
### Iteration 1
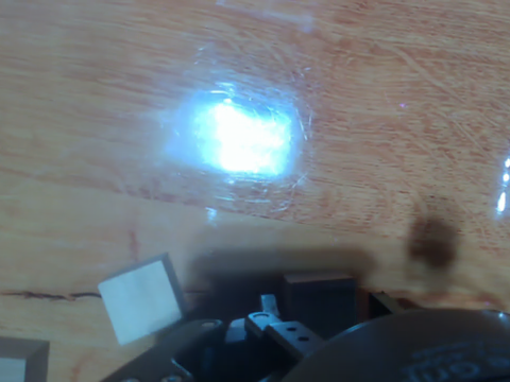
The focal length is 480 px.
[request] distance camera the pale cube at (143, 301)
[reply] 21.3 centimetres
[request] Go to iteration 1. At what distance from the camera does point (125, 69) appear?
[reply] 24.4 centimetres
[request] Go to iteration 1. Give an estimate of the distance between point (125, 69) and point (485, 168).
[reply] 19.3 centimetres

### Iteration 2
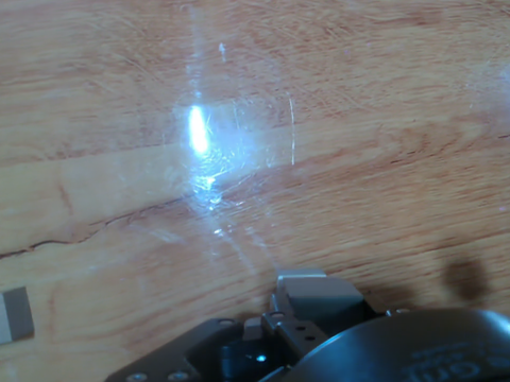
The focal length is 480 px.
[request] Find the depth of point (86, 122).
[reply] 31.6 centimetres
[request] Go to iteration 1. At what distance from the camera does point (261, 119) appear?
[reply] 24.8 centimetres
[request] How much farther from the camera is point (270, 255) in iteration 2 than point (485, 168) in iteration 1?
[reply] 5.9 centimetres
